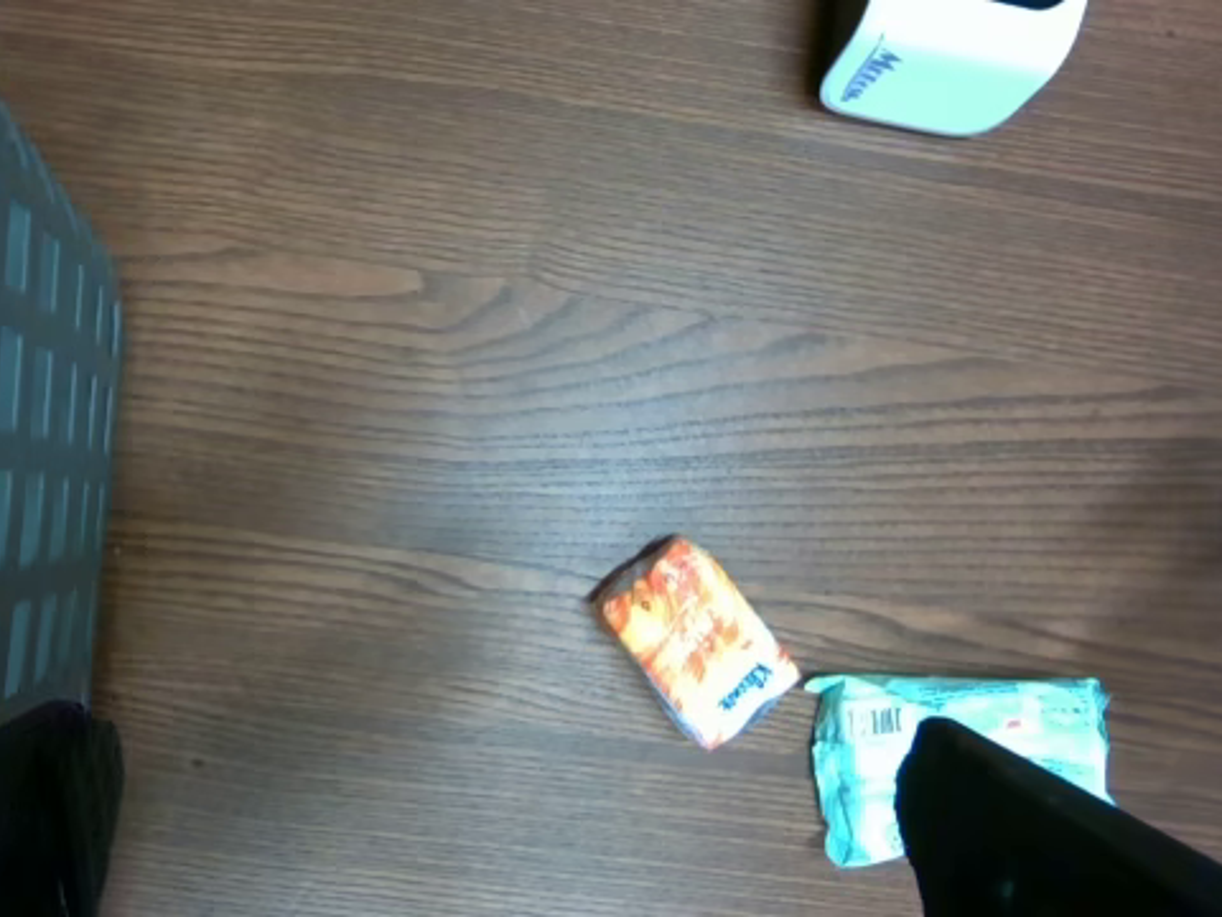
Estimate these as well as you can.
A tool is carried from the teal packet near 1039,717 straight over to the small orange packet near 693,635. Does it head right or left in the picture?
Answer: left
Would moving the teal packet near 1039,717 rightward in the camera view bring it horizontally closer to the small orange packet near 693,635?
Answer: no
